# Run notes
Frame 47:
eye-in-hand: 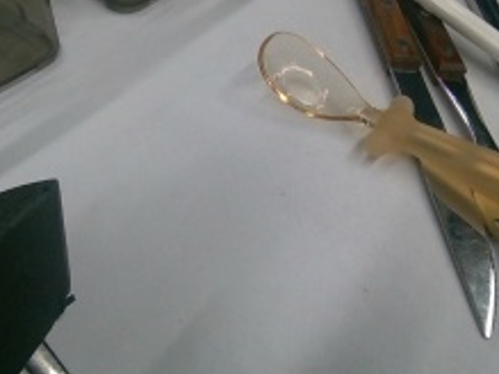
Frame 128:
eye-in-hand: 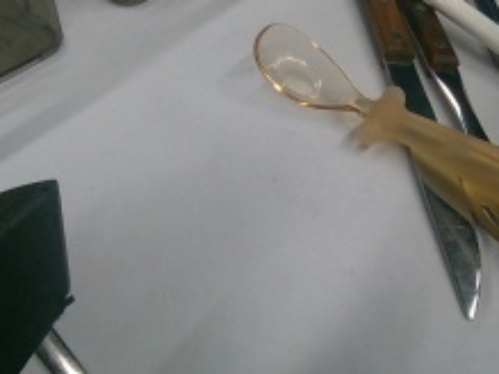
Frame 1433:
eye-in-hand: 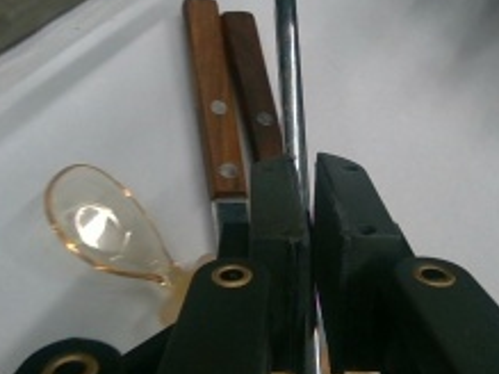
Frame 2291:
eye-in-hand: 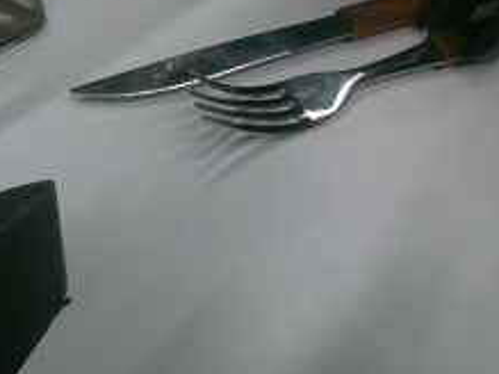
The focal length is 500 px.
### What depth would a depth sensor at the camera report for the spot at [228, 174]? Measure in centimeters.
Around 16.1 centimetres.

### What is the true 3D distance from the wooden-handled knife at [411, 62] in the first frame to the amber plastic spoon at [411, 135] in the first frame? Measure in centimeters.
Around 4.2 centimetres.

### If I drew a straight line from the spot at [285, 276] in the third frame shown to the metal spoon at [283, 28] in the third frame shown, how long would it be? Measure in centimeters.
Around 11.5 centimetres.

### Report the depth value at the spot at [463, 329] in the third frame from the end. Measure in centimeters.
Around 14.5 centimetres.

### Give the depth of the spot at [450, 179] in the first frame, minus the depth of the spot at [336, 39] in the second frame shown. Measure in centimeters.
-5.1 centimetres.

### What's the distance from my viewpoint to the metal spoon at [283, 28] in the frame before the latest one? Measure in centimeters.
Around 17.2 centimetres.

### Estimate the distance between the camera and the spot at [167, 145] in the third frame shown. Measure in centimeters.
Around 19.0 centimetres.

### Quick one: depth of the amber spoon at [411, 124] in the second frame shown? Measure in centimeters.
Around 17.7 centimetres.

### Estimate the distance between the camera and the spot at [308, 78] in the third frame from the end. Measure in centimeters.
Around 20.0 centimetres.

